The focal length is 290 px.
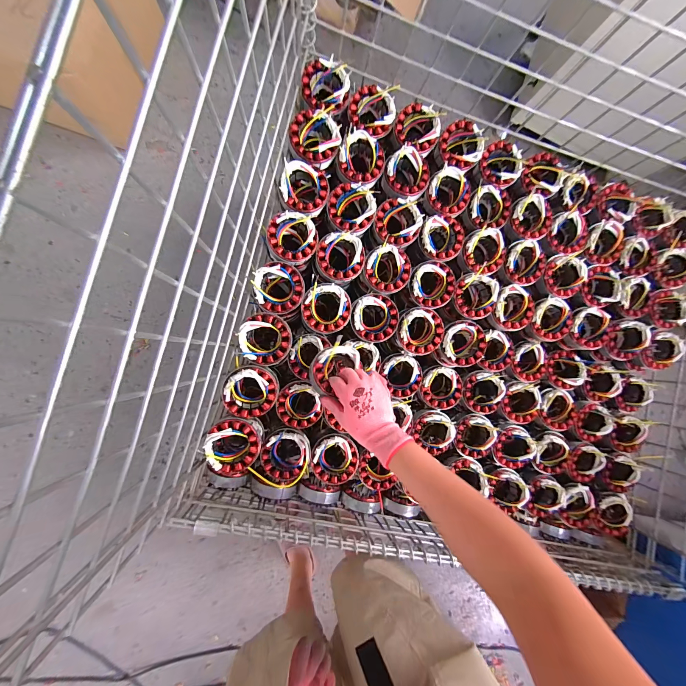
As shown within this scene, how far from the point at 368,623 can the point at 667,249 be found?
0.96 meters

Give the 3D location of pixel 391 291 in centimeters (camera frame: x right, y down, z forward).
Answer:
(8.9, -9.5, 53.6)

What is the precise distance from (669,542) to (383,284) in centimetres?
80.9

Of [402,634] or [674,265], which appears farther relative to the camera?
[674,265]

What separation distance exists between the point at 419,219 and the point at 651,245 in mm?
528

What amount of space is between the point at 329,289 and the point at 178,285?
273 millimetres

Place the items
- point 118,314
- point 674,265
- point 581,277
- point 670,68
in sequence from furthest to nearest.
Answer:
point 118,314 → point 674,265 → point 581,277 → point 670,68

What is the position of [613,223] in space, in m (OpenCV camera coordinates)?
(0.550, -0.243, 0.593)

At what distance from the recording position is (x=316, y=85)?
528 millimetres

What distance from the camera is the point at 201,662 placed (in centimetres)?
88.1

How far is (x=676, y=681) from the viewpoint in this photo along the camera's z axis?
804 millimetres

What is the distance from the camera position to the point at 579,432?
2.074 ft

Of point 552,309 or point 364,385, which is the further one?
point 552,309

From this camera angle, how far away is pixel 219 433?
0.45m

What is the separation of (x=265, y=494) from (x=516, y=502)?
19.61 inches

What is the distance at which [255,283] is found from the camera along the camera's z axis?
47.8 centimetres

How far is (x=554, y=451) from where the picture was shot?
0.64 meters

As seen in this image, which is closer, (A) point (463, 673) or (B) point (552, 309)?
(A) point (463, 673)

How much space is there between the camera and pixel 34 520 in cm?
19.5

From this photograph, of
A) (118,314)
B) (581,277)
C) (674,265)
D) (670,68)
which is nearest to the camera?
(670,68)

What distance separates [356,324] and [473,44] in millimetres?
448

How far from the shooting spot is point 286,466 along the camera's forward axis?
538mm

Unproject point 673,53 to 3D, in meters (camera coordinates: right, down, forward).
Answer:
(0.445, -0.390, 0.393)
